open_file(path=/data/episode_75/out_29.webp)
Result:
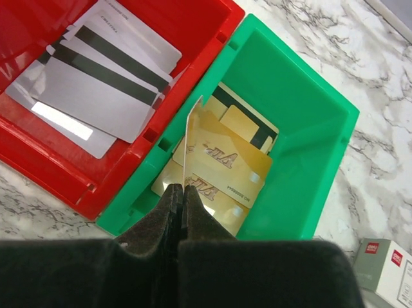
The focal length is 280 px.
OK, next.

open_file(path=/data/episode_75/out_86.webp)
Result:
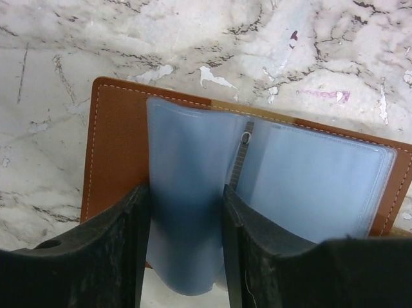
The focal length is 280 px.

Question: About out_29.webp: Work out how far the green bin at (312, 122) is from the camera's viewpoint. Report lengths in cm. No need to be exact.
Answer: 25

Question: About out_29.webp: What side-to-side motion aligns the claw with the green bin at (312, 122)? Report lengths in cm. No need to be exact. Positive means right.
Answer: +11

